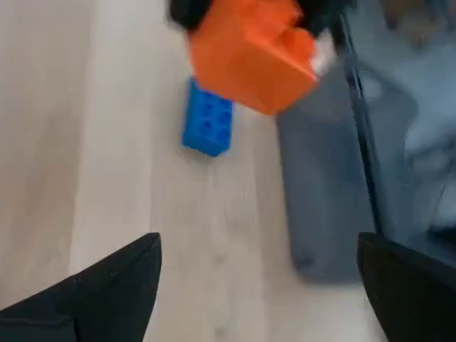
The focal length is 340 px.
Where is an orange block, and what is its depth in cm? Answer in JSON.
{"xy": [252, 51], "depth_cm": 8.1}
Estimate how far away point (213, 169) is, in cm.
26.2
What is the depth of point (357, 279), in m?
0.236
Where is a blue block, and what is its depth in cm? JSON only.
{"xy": [208, 128], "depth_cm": 24.2}
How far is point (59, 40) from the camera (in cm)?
21.5
